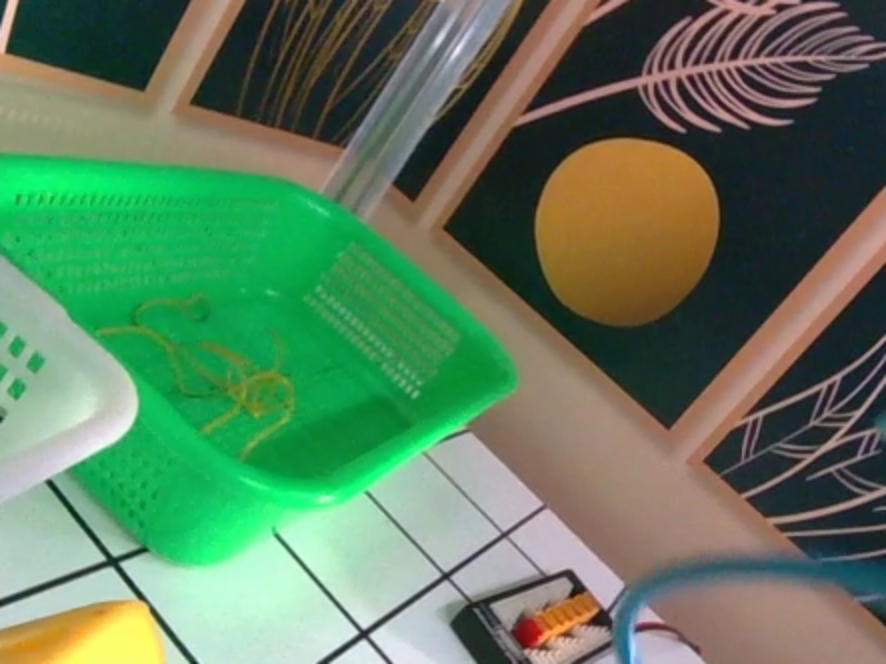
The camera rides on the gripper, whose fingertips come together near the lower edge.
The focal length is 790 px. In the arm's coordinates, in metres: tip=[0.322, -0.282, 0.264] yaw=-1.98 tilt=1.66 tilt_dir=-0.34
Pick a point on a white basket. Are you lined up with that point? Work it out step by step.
White basket: at (1, 393)
Spot straight below the gripper: below the image
Offset right in the image ≈ -0.141 m
Offset up in the image ≈ 0.221 m
Image right, in the arm's axes = (cos(yaw), sin(yaw)) = (cos(-1.98), sin(-1.98)) = (-0.398, -0.917)
Image up, in the arm's axes = (-sin(yaw), cos(yaw)) = (0.917, -0.398)
Move = offset right * image right + offset up * image up = -0.141 * (-0.398, -0.917) + 0.221 * (0.917, -0.398) = (0.259, 0.041) m
Target = tip + move = (0.322, -0.282) + (0.259, 0.041) = (0.581, -0.241) m
Distance to move = sqrt(0.259^2 + 0.041^2) = 0.262 m
Lined up (within 0.02 m)? 0.262 >= 0.02, so no
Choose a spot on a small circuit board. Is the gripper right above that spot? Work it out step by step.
Small circuit board: at (539, 631)
Spot straight below the gripper: below the image
Offset right in the image ≈ 0.171 m
Offset up in the image ≈ 0.345 m
Image right, in the arm's axes = (cos(yaw), sin(yaw)) = (cos(-1.98), sin(-1.98)) = (-0.398, -0.917)
Image up, in the arm's axes = (-sin(yaw), cos(yaw)) = (0.917, -0.398)
Move = offset right * image right + offset up * image up = 0.171 * (-0.398, -0.917) + 0.345 * (0.917, -0.398) = (0.248, -0.294) m
Target = tip + move = (0.322, -0.282) + (0.248, -0.294) = (0.570, -0.576) m
Distance to move = sqrt(0.248^2 + (-0.294)^2) = 0.385 m
Lined up (within 0.02 m)? 0.385 >= 0.02, so no
